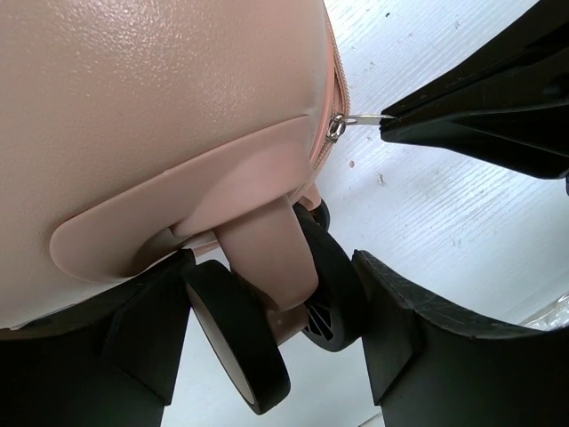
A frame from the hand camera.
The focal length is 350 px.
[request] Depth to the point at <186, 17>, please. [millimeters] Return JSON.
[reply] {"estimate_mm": 73}
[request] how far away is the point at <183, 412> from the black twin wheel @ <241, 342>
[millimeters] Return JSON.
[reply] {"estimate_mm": 324}
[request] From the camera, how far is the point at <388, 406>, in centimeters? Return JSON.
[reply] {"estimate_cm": 9.6}
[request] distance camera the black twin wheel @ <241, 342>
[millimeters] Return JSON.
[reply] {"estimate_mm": 98}
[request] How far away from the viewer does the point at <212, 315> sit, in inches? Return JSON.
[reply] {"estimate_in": 3.9}
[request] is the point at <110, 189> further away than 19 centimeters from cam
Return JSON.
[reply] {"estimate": false}
